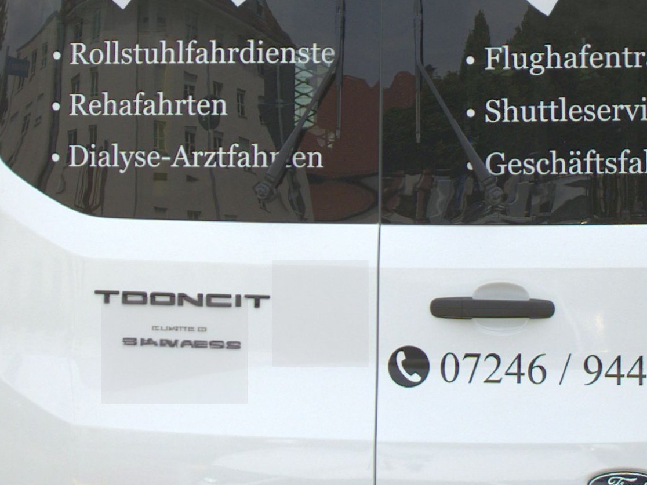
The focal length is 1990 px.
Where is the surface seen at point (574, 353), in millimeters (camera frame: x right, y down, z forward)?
(475, 209, 3775)

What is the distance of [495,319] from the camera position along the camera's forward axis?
384 centimetres

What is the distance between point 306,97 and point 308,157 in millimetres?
150

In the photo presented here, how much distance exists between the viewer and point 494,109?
12.6ft

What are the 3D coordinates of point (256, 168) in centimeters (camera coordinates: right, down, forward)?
(-14, -15, 406)

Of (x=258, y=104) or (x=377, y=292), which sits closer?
(x=377, y=292)

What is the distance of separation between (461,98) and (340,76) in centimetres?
24

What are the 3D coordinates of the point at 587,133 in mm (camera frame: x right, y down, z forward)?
(514, -211, 3870)

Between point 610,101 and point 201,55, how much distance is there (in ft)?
2.66

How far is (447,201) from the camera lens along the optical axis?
3.79m

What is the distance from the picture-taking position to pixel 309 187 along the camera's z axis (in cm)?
385

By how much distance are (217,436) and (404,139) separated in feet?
2.23

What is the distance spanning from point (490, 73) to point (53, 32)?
0.89m

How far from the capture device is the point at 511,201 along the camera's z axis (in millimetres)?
3771

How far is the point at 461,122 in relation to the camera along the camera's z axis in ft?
12.4

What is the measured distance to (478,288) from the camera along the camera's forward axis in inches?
149

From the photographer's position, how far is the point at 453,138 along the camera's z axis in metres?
3.72

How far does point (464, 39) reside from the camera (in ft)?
12.5

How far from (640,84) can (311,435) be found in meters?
0.92
